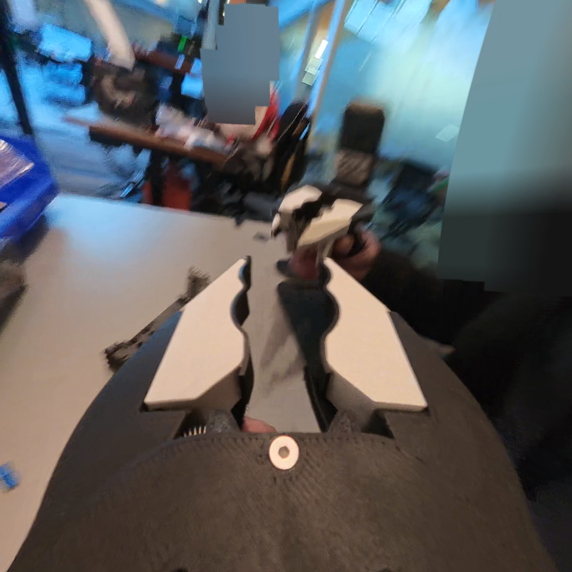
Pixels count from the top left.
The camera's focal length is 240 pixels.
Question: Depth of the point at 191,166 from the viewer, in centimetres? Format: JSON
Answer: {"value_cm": 234.3}

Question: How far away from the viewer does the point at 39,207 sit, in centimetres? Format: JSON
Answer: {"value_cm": 33.1}

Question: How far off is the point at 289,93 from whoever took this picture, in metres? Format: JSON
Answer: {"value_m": 4.378}

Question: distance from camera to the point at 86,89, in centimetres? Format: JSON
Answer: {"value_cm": 386.0}

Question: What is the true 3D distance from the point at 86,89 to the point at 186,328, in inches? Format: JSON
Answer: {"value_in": 230.9}

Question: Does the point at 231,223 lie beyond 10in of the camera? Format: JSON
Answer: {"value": true}

